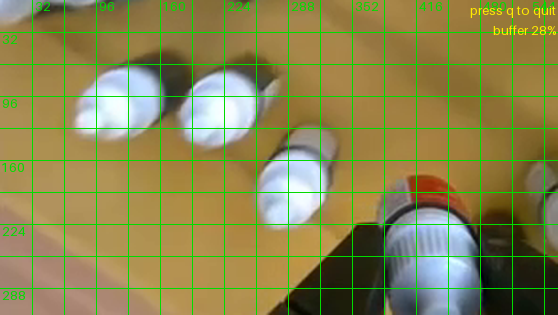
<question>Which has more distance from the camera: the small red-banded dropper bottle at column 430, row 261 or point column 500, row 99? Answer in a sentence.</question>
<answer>Point column 500, row 99, it's more distant.</answer>
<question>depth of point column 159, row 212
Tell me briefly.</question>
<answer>221 millimeters.</answer>
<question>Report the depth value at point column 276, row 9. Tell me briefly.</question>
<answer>187 millimeters from the camera.</answer>
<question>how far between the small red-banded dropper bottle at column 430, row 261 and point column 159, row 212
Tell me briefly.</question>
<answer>About 138 millimeters apart.</answer>
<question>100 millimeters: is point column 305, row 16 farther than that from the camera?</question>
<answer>Yes</answer>
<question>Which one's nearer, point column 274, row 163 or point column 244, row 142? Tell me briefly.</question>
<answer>Closer: point column 274, row 163</answer>
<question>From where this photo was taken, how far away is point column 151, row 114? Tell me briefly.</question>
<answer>168 millimeters from the camera.</answer>
